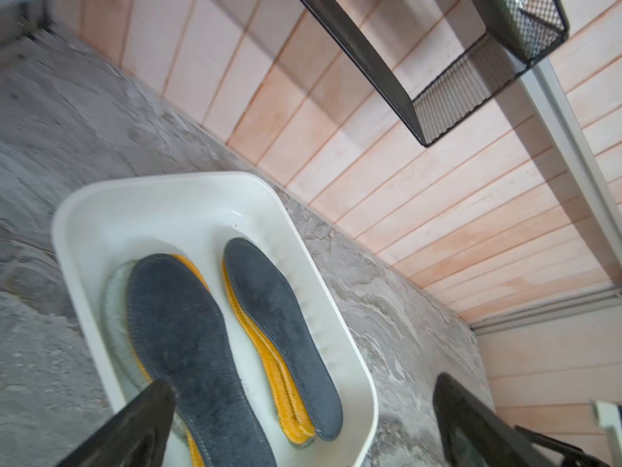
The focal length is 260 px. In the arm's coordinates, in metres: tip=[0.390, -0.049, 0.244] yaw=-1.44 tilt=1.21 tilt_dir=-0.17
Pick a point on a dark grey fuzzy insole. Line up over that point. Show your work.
Dark grey fuzzy insole: at (265, 295)
Spot straight below the gripper: (152, 421)
Gap right in the image: about 0.082 m
Gap up in the image: about 0.122 m
Image right, in the arm's axes = (cos(yaw), sin(yaw)) = (cos(-1.44), sin(-1.44)) = (0.130, -0.991)
Image up, in the arm's axes = (-sin(yaw), cos(yaw)) = (0.991, 0.130)
Move = gap right * image right + gap up * image up = 0.082 * (0.130, -0.991) + 0.122 * (0.991, 0.130) = (0.132, -0.065) m
Target = tip + move = (0.390, -0.049) + (0.132, -0.065) = (0.522, -0.114) m
Distance to move = sqrt(0.132^2 + (-0.065)^2) = 0.147 m
Already lined up (within 0.02 m)? 0.147 >= 0.02, so no
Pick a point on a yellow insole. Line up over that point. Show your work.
Yellow insole: at (296, 425)
Spot straight below the gripper: (152, 421)
Gap right in the image: about 0.150 m
Gap up in the image: about -0.001 m
Image right, in the arm's axes = (cos(yaw), sin(yaw)) = (cos(-1.44), sin(-1.44)) = (0.130, -0.991)
Image up, in the arm's axes = (-sin(yaw), cos(yaw)) = (0.991, 0.130)
Move = gap right * image right + gap up * image up = 0.150 * (0.130, -0.991) + (-0.001) * (0.991, 0.130) = (0.019, -0.149) m
Target = tip + move = (0.390, -0.049) + (0.019, -0.149) = (0.409, -0.198) m
Distance to move = sqrt(0.019^2 + (-0.149)^2) = 0.150 m
Already lined up (within 0.02 m)? 0.150 >= 0.02, so no
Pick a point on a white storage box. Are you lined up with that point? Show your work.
White storage box: at (120, 221)
Spot straight below the gripper: (152, 421)
Gap right in the image: about -0.087 m
Gap up in the image: about 0.157 m
Image right, in the arm's axes = (cos(yaw), sin(yaw)) = (cos(-1.44), sin(-1.44)) = (0.130, -0.991)
Image up, in the arm's axes = (-sin(yaw), cos(yaw)) = (0.991, 0.130)
Move = gap right * image right + gap up * image up = -0.087 * (0.130, -0.991) + 0.157 * (0.991, 0.130) = (0.144, 0.107) m
Target = tip + move = (0.390, -0.049) + (0.144, 0.107) = (0.534, 0.058) m
Distance to move = sqrt(0.144^2 + 0.107^2) = 0.179 m
Lined up (within 0.02 m)? 0.179 >= 0.02, so no
